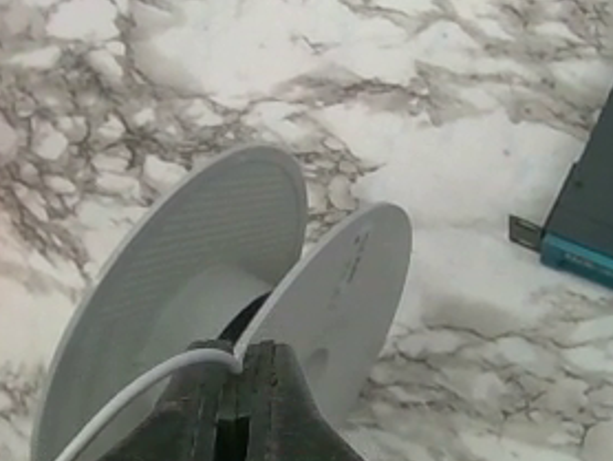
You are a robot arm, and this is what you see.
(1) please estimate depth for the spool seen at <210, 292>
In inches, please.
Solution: It's roughly 15.0 in from the lens.
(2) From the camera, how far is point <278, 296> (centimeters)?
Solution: Roughly 31.2 cm.
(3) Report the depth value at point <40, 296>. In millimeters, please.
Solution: 555 mm from the camera.
